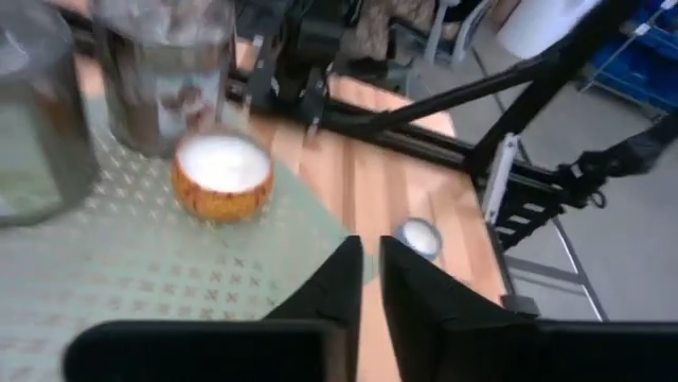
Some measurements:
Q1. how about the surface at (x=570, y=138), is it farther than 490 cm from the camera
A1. No.

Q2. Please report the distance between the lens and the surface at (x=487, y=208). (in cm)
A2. It's roughly 58.2 cm from the lens.

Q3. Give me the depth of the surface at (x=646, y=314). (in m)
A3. 1.793 m, roughly.

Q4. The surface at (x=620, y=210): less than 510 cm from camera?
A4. Yes.

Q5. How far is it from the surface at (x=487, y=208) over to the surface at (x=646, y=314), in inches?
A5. Best guess: 75.7 in.

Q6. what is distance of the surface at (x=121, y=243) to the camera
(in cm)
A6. It's roughly 21.0 cm from the lens.

